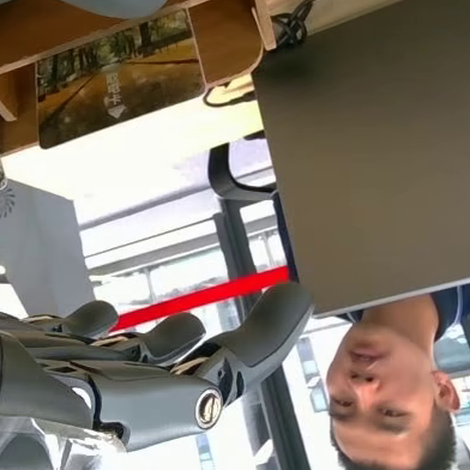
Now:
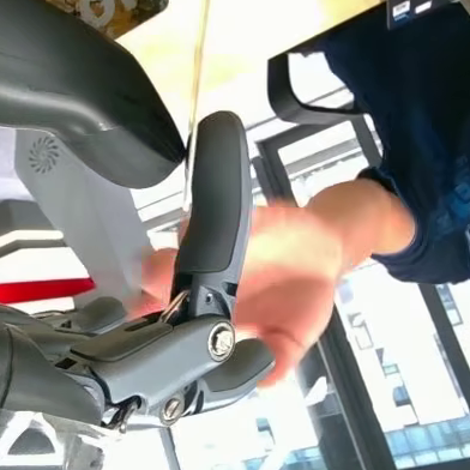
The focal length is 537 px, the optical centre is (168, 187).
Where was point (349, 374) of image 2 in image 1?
[287, 436]
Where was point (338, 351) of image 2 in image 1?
[279, 412]
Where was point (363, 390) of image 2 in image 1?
[300, 453]
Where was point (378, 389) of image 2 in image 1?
[314, 453]
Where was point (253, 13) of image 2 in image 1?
[161, 128]
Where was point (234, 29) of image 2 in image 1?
[146, 137]
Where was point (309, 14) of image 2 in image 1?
[213, 130]
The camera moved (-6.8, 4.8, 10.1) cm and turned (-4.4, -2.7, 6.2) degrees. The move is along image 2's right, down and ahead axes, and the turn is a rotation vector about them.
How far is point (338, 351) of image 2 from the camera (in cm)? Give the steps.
Same point in image 1: (279, 412)
Lens distortion: small
Corrected for the turn = (279, 412) rotated by (4.4, 2.7, -6.2) degrees = (323, 353)
Disparity in x = 323 − 338 = -15 px
Pixels from centre = 323 − 168 = 155 px
Depth = (focal length × move right − pixels from centre × move ahead) ÷ disparity = (537 × (-6.8) − 155 × 10.1) ÷ (-15) = (-3651.6 − 1565.5) ÷ (-15) = -5217.1 ÷ (-15) = 347.8 cm
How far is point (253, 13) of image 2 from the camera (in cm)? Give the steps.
Same point in image 1: (161, 128)
Lens distortion: small
Corrected for the turn = (161, 128) rotated by (4.4, 2.7, -6.2) degrees = (178, 86)
Disparity in x = 178 − 253 = -75 px
Pixels from centre = 178 − 168 = 10 px
Depth = (focal length × move right − pixels from centre × move ahead) ÷ disparity = (537 × (-6.8) − 10 × 10.1) ÷ (-75) = (-3651.6 − 101) ÷ (-75) = -3752.6 ÷ (-75) = 50.0 cm
